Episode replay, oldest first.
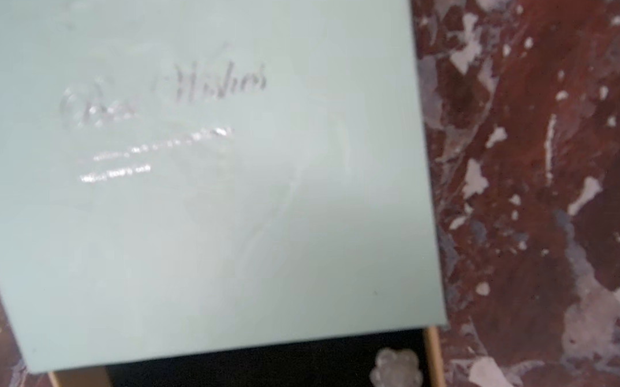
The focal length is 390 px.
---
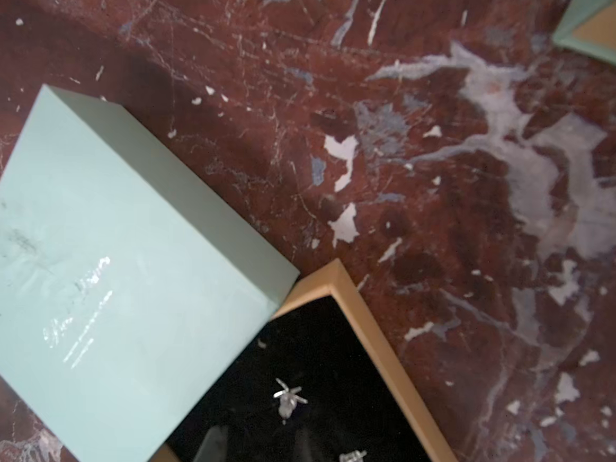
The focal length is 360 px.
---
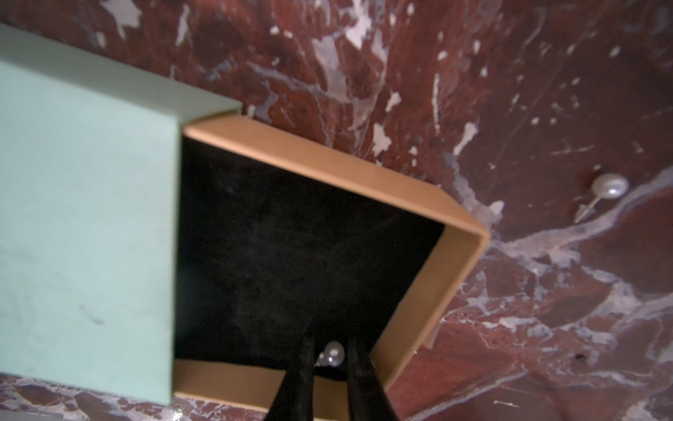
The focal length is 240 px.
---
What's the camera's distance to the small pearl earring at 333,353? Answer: ~92 millimeters
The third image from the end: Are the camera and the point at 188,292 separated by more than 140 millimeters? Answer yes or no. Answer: no
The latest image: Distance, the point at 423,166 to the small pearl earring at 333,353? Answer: ~74 millimeters
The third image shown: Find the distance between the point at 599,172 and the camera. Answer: ~83 millimeters
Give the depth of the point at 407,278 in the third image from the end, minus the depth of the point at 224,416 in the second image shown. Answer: -48 millimeters
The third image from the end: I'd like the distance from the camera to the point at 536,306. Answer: ~108 millimeters
